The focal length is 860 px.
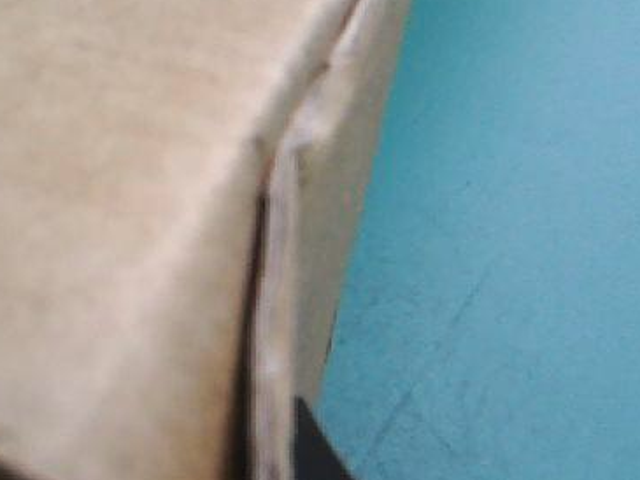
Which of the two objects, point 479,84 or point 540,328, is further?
point 479,84

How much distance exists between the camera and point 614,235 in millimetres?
309

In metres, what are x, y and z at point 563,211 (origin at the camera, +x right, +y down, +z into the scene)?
(0.084, -0.010, 0.314)

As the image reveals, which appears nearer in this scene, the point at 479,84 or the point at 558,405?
the point at 558,405

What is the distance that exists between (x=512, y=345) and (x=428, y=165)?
76 mm

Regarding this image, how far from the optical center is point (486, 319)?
0.284m

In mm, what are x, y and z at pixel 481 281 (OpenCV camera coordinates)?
(52, 13, 293)

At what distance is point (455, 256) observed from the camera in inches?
11.75

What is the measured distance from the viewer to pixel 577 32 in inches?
14.61

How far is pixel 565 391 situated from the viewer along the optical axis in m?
0.271

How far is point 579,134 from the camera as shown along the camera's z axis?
336mm

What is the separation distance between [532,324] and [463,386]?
0.107 feet

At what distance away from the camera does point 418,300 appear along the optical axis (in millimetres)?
287

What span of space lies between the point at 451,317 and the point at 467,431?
0.127 ft

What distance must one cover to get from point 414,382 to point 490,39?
0.164 meters

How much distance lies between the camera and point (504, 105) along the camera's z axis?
342 mm

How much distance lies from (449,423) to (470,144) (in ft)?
0.372

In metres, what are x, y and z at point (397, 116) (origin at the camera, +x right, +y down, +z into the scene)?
(0.029, -0.047, 0.335)

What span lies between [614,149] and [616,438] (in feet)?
0.380

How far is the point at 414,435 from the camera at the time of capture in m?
0.258
